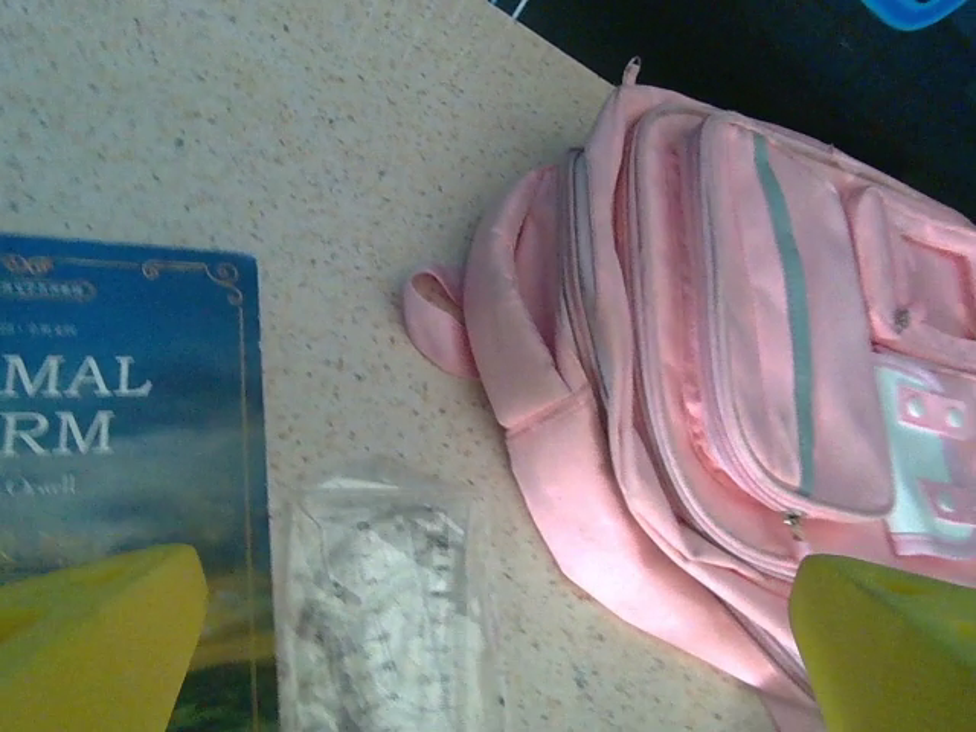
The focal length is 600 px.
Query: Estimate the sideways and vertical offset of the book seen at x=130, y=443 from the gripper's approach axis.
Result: 11.8cm left; 3.5cm down
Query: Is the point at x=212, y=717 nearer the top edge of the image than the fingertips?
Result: no
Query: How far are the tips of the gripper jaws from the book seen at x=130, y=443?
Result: 15.1cm
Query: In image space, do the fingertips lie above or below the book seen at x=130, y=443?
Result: below
